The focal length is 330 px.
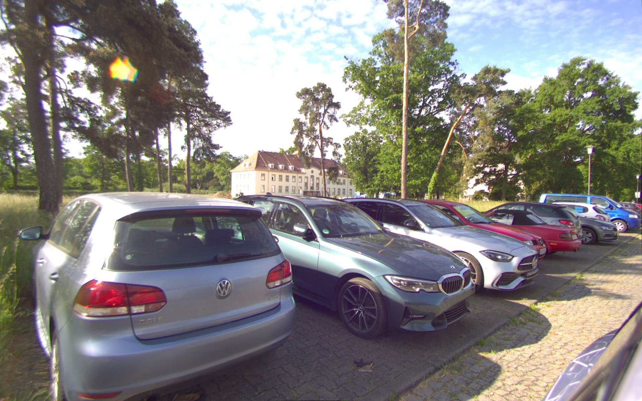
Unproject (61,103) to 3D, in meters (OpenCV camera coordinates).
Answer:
(-6.73, -2.36, 8.74)

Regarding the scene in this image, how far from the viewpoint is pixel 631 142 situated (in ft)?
176

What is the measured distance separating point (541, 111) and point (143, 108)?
60.3m

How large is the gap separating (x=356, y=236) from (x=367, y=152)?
7512 centimetres

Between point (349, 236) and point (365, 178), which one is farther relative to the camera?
point (365, 178)

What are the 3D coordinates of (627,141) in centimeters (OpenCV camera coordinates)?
(5000, -859, 5334)

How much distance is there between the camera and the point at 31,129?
31.4 feet

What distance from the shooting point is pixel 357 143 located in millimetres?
79048

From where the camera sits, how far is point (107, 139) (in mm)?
6662

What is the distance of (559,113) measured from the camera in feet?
185

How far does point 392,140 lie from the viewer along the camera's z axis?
167ft

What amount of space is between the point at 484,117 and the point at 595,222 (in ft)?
121

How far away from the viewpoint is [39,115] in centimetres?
965

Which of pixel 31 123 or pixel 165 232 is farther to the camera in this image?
pixel 31 123

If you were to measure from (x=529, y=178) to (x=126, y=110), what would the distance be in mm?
72513

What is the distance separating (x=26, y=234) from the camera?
11.4 ft

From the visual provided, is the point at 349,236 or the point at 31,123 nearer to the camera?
the point at 349,236

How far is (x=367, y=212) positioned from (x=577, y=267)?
5.64 metres

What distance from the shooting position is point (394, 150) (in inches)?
2020

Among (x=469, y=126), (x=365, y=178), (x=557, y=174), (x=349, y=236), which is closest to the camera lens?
(x=349, y=236)

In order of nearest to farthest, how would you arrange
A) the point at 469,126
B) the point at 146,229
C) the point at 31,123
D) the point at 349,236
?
the point at 146,229, the point at 349,236, the point at 31,123, the point at 469,126

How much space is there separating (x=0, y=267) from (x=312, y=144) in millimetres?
58524

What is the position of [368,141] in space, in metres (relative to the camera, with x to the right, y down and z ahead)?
(12.12, -12.61, 78.10)
